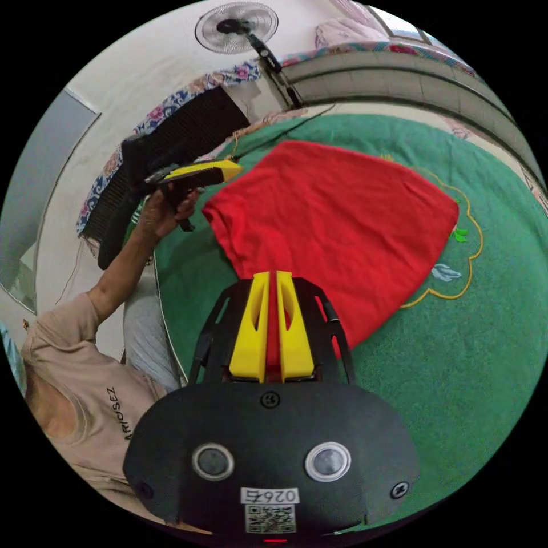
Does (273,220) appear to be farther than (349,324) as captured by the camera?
Yes

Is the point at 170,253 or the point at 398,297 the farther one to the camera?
the point at 170,253

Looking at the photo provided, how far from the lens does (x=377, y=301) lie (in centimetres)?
13.4

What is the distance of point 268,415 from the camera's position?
0.039 meters

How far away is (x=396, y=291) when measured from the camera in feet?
0.423

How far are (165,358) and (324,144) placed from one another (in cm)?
71.7

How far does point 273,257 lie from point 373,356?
0.160m

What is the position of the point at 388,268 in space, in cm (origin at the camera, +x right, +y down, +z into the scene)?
(11.6, -0.8, 14.1)

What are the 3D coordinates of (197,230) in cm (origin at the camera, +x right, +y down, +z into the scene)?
(-21.8, -12.5, 40.3)

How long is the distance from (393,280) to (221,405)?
0.168 m

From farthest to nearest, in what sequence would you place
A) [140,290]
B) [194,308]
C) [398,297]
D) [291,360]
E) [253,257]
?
[140,290] → [194,308] → [253,257] → [398,297] → [291,360]

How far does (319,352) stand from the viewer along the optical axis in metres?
0.066

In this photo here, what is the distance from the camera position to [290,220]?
0.216m

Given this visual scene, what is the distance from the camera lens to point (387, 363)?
120 millimetres

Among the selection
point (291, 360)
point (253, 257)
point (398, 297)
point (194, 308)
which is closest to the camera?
point (291, 360)

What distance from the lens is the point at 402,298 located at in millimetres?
125

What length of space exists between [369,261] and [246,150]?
0.665m

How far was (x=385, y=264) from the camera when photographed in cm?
14.4

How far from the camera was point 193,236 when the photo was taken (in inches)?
15.83

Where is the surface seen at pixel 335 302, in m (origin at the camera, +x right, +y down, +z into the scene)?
(0.059, 0.027, 0.151)

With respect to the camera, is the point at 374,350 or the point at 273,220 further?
the point at 273,220

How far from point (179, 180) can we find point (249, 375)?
25.4 centimetres

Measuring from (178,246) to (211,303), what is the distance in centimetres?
28.3
